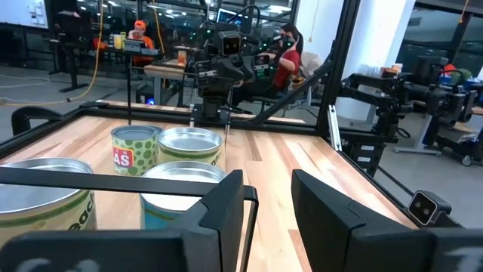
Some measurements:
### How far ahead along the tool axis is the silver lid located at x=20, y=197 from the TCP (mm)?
23 mm

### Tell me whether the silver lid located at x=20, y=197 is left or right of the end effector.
Left

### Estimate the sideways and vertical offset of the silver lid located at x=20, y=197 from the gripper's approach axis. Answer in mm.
139 mm to the left, 24 mm down

